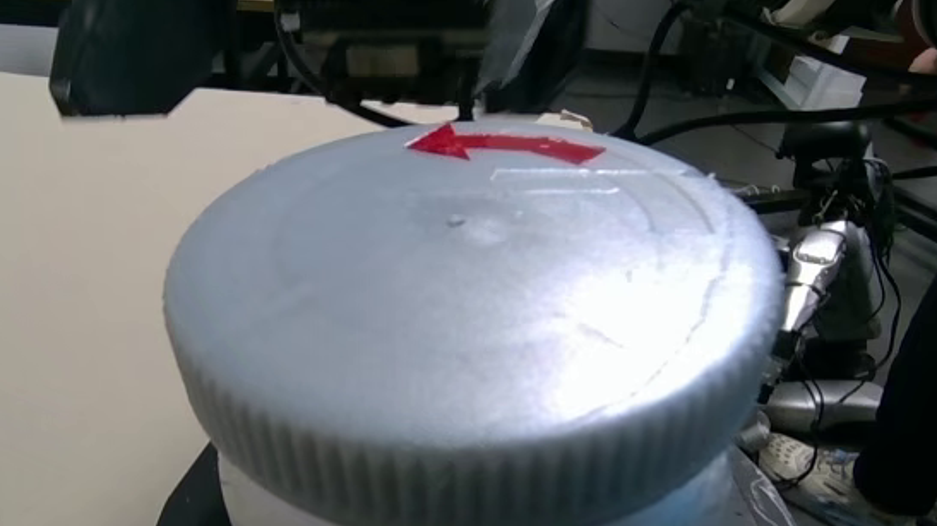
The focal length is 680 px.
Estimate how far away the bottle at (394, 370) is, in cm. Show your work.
True size ≈ 5.4 cm
Edges: (175, 352), (752, 400)
Size in the image = √((752 - 175)² + (400 - 352)²) = 579 px
Distance = focal length × true size / size in the image = 680 × 5.4 / 579 = 6.3 cm
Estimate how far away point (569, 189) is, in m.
0.079
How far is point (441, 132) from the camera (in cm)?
9.4
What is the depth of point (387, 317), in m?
0.064
